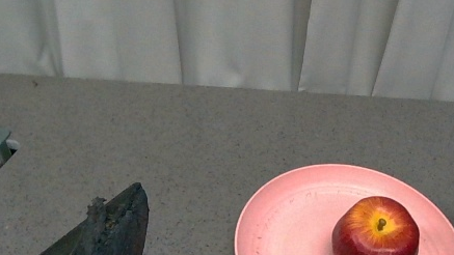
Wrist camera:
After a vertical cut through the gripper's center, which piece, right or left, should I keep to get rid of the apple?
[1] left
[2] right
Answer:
[1] left
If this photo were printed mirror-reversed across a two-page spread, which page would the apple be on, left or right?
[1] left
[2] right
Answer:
[1] left
